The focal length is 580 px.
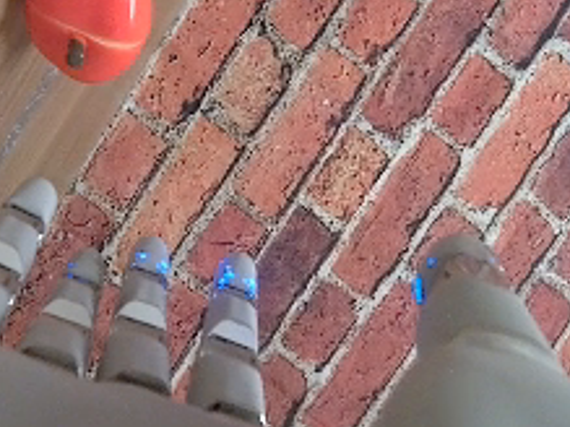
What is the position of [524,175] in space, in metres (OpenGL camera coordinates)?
(0.260, 0.037, -0.705)

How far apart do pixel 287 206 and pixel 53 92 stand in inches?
12.74

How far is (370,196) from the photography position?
0.666 m

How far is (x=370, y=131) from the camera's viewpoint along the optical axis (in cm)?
66.3

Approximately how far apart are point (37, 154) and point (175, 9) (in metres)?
0.237

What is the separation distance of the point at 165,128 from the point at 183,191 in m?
0.065

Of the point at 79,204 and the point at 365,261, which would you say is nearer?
the point at 79,204

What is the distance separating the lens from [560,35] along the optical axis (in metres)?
0.711

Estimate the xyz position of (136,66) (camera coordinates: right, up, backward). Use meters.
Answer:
(-0.150, 0.135, -0.566)

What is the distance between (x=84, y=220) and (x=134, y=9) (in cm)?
38.9

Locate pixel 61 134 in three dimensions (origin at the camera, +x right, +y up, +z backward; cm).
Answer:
(-17.9, 5.8, -44.0)

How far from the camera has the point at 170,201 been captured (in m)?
0.618

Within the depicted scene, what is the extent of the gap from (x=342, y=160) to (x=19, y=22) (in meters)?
0.436

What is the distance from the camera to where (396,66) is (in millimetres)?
668

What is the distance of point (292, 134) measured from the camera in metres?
0.644

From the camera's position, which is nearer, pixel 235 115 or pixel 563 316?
pixel 235 115

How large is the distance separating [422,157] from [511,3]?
0.182 metres

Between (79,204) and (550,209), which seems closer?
(79,204)

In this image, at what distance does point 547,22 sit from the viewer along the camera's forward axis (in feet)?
2.319

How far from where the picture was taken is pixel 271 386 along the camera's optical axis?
0.649 m

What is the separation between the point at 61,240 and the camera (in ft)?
1.946
